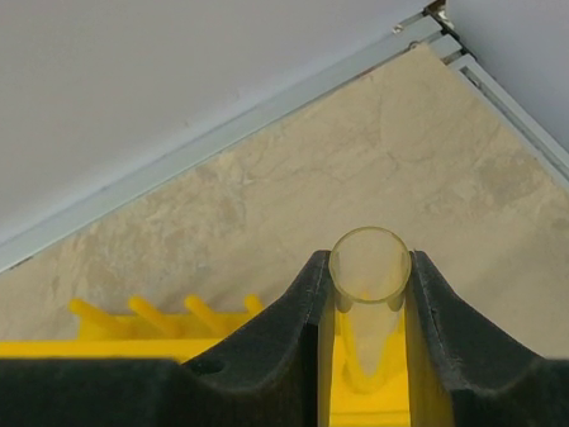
Answer this for the image: pixel 67,74 closer to the camera than pixel 240,77? (yes/no)
yes
Pixel 227,382: more than 4.7 centimeters from the lens or not? (yes/no)
yes
which is deeper pixel 18,171 or pixel 332,47
pixel 332,47
For pixel 195,221 and pixel 537,349, which is farther from the camera?
pixel 195,221
